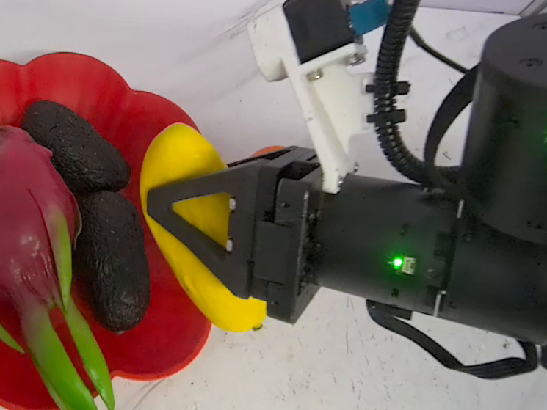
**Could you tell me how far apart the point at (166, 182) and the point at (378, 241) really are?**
around 12.0 cm

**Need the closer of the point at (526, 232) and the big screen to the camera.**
not found

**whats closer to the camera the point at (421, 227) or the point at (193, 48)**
the point at (421, 227)

